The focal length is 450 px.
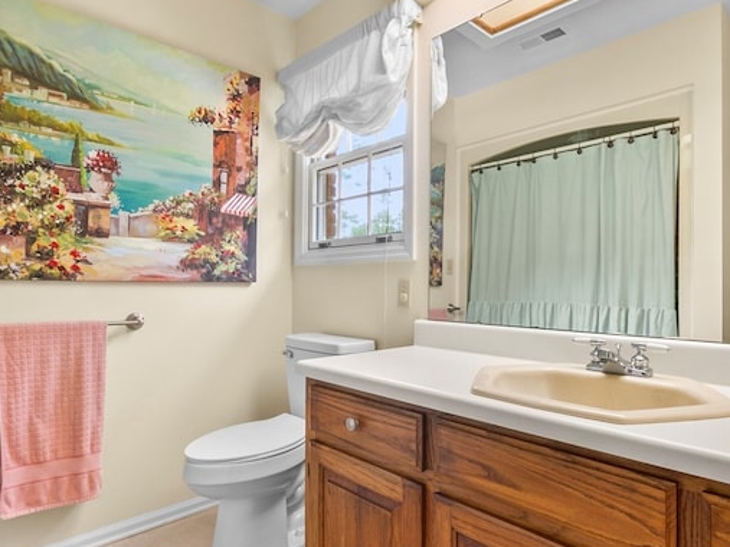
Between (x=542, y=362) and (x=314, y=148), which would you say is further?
(x=314, y=148)

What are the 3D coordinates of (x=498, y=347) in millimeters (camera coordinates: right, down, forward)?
(441, 243, 1463)

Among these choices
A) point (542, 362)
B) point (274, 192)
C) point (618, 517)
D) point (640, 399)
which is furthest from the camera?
point (274, 192)

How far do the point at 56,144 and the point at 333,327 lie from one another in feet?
4.41

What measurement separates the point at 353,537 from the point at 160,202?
1.57 meters

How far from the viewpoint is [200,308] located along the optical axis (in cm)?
216

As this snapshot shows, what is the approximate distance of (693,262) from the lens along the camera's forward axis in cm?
114

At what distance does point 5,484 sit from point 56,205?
39.5 inches

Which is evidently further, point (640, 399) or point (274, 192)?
point (274, 192)

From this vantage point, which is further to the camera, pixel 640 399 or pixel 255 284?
pixel 255 284

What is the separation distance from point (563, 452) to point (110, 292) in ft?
5.99

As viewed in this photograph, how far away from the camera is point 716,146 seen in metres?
1.11

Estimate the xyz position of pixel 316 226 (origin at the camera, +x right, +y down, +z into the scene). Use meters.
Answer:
(-0.26, -0.25, 2.45)

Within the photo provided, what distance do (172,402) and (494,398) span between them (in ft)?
5.44

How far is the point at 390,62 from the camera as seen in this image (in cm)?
181

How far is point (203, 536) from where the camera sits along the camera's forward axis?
1941 mm

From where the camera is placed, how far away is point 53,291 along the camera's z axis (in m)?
1.80

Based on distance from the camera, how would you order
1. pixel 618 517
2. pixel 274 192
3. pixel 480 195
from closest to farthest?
1. pixel 618 517
2. pixel 480 195
3. pixel 274 192

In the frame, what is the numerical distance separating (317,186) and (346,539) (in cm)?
174

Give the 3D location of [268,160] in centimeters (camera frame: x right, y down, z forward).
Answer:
(-50, -59, 239)

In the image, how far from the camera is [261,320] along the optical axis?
2372 millimetres

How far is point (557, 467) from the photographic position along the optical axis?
793mm

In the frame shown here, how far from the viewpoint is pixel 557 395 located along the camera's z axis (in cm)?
116
